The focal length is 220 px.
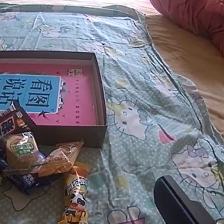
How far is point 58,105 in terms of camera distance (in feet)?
1.16

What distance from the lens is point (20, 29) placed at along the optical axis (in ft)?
1.92

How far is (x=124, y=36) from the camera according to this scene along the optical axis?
0.64m

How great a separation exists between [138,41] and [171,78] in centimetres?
19.6

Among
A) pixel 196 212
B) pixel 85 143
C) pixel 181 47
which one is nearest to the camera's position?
pixel 196 212

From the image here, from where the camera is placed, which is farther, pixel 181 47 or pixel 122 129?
pixel 181 47

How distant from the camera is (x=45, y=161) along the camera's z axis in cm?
22.9

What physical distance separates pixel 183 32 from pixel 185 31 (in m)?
0.04

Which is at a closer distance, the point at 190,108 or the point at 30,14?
the point at 190,108

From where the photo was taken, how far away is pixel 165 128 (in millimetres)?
365

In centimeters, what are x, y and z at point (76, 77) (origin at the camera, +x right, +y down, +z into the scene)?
(-6.8, -6.8, 43.0)

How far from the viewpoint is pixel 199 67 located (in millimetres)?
582

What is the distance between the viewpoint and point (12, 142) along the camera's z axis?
0.22 m

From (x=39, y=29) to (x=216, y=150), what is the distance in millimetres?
548

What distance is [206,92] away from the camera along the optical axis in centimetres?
48.5

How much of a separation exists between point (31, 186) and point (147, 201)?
0.13m

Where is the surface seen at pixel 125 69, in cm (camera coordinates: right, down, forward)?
(3.0, -9.4, 48.7)

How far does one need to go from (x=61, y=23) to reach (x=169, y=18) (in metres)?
0.46

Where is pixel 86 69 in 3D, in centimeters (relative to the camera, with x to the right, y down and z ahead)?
(-5.2, -8.9, 45.9)

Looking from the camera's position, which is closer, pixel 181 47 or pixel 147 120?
pixel 147 120

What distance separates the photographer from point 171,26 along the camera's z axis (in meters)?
0.81

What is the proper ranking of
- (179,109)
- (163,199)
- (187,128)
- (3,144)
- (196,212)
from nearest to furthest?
(196,212)
(163,199)
(3,144)
(187,128)
(179,109)

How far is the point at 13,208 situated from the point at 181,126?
0.965ft
